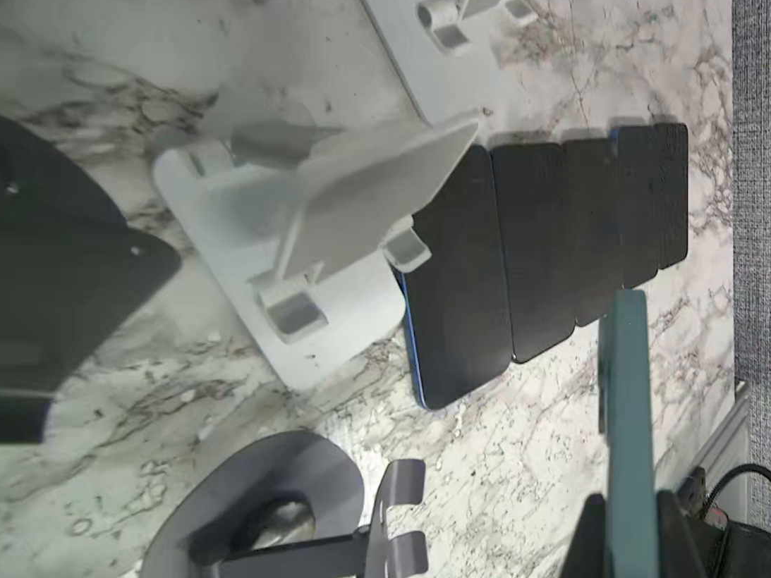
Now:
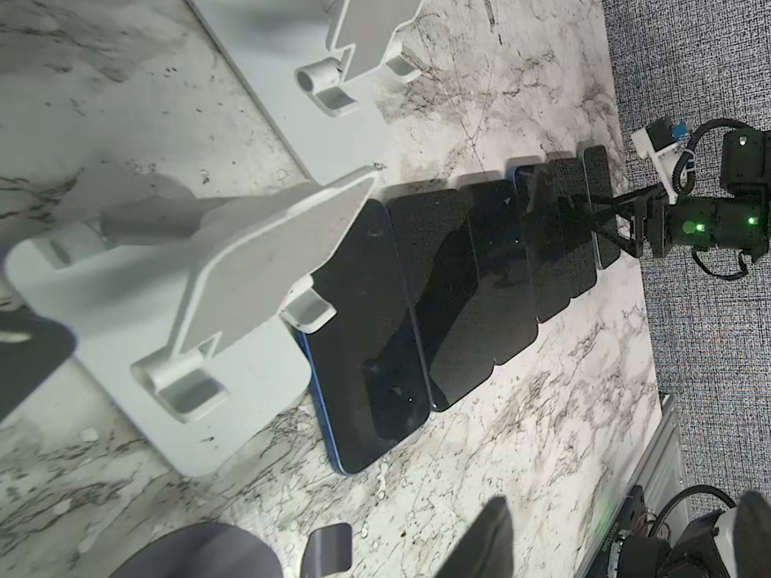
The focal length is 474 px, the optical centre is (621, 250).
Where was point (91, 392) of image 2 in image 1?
[217, 296]
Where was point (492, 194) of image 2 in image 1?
[593, 152]
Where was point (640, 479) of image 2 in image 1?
[704, 462]
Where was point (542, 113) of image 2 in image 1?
[653, 72]
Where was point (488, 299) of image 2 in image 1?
[577, 259]
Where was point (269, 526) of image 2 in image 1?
[356, 445]
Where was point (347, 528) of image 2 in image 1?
[421, 463]
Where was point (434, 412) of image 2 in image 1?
[513, 362]
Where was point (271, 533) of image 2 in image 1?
[357, 451]
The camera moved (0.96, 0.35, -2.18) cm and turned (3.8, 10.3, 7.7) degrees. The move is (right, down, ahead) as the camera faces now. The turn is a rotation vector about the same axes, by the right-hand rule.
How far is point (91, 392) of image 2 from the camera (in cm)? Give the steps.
Same point in image 1: (217, 296)
Lens distortion: small, but non-square pixels can throw off triangulation
Estimated depth ≈ 18.4 cm
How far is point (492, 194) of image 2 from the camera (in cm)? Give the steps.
Same point in image 1: (593, 152)
Lens distortion: small
Corrected for the turn = (593, 152) rotated by (-3.8, -10.3, -7.7) degrees = (495, 192)
Shift in x = 495 - 492 = 3 px, too small to triangulate
Estimated depth ≈ 41.2 cm
